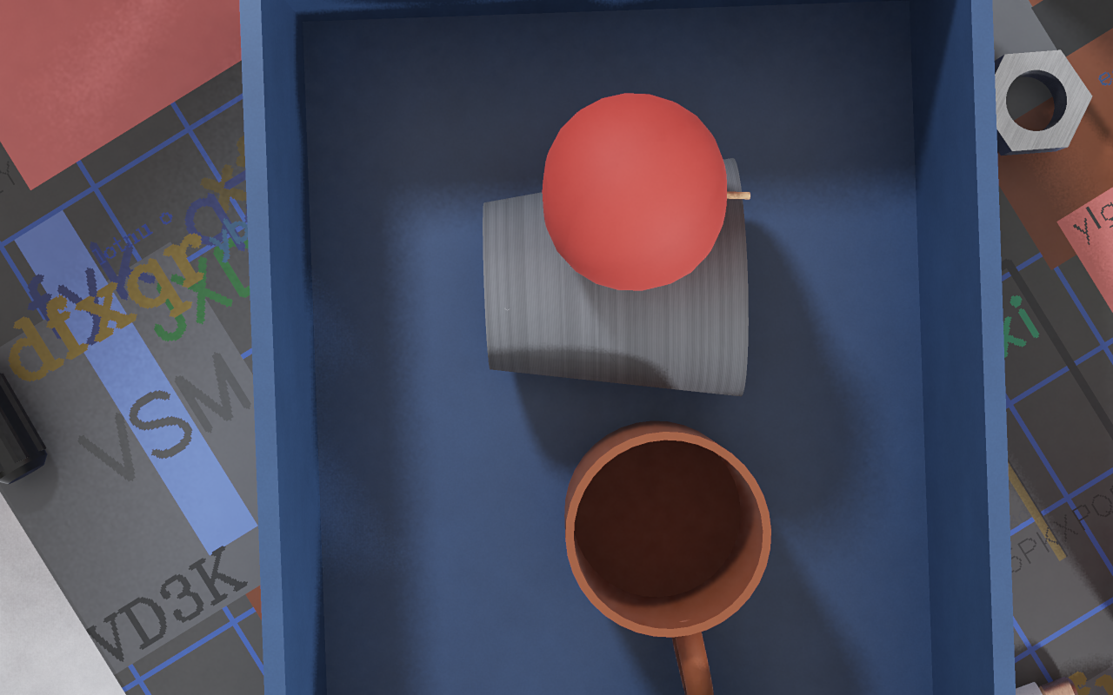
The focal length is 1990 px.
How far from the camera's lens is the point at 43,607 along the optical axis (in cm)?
164.2

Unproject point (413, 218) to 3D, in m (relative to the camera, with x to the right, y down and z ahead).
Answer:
(-0.058, -0.052, 0.807)

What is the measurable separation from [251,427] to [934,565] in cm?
28.0

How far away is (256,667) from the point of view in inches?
31.92

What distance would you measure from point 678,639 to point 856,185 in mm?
204

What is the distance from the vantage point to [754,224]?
2.646ft

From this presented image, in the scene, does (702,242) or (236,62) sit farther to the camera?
(236,62)

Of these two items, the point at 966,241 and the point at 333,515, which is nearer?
the point at 966,241

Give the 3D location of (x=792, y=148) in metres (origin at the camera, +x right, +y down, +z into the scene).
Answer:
(0.095, -0.080, 0.806)

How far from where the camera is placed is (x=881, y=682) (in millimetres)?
808

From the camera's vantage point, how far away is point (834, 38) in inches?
31.73

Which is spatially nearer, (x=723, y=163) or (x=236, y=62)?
(x=723, y=163)

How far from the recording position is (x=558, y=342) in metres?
0.734

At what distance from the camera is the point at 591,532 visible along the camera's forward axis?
2.636ft

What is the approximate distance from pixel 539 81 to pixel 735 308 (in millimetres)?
147

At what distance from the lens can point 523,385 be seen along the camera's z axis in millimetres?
807

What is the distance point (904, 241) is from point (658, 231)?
17.9 cm
